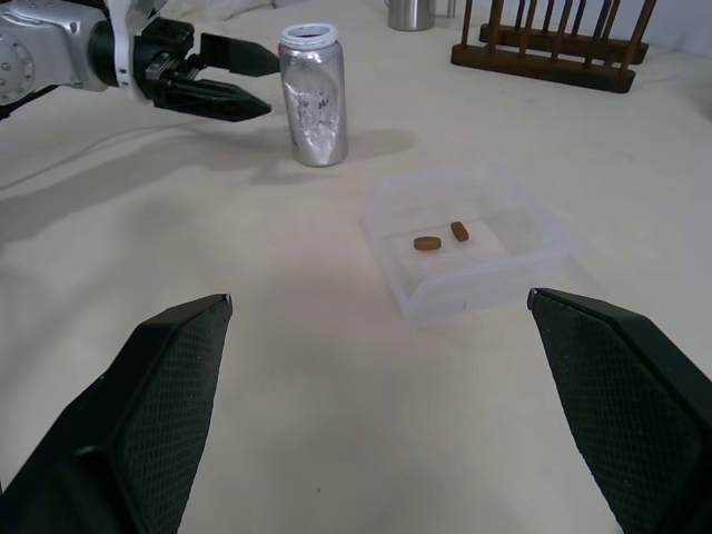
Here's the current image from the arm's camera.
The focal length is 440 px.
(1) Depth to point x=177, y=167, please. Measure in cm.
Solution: 40.2
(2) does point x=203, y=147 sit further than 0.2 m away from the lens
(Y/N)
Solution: Y
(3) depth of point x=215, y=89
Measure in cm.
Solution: 31.8
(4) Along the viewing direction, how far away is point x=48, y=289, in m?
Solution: 0.293
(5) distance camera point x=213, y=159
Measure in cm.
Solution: 41.1
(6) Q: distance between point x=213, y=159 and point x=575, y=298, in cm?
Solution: 38.0
